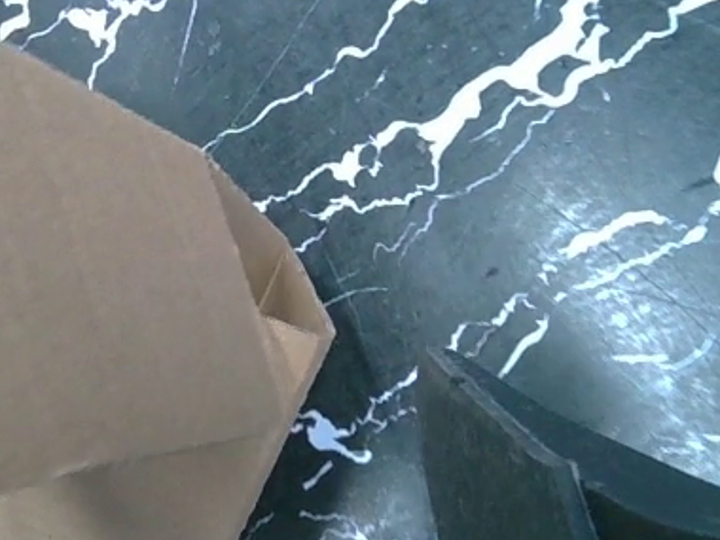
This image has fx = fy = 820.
- What's the depth of the surface at (559, 10) in this frame? Round it.
- about 25 centimetres
- So how far is the surface at (287, 470) from the surface at (559, 10)? Round it.
- about 16 centimetres
- Say how far the surface at (508, 201) is from the surface at (556, 144). Round it.
- about 2 centimetres
- Say the depth of the surface at (287, 470). Round it.
- about 25 centimetres
- The surface at (556, 144) — depth? Round it.
- about 24 centimetres
- What's the straight distance from the surface at (216, 139) over to the surface at (658, 65)? Round it.
- about 13 centimetres
- Tell me the distance from the camera to the surface at (216, 139). Round it.
- about 27 centimetres
- How far does the camera sit from the surface at (508, 201)? Round it.
- about 24 centimetres
